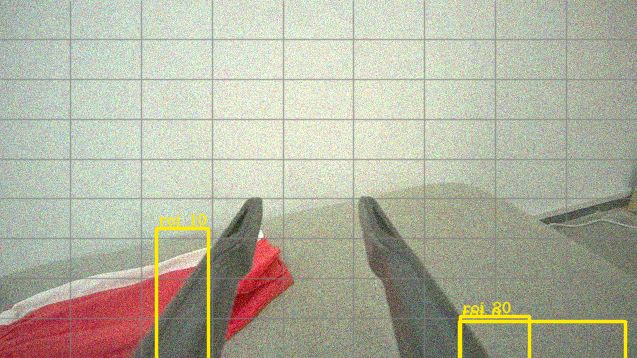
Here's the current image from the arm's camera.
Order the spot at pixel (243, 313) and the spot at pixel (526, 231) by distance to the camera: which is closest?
spot at pixel (243, 313)
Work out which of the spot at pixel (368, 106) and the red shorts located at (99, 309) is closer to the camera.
red shorts located at (99, 309)
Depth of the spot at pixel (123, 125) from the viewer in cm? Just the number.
52.3
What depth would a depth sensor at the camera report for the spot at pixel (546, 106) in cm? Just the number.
60.6
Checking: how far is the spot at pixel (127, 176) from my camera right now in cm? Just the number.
56.2
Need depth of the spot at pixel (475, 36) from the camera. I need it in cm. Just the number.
53.3
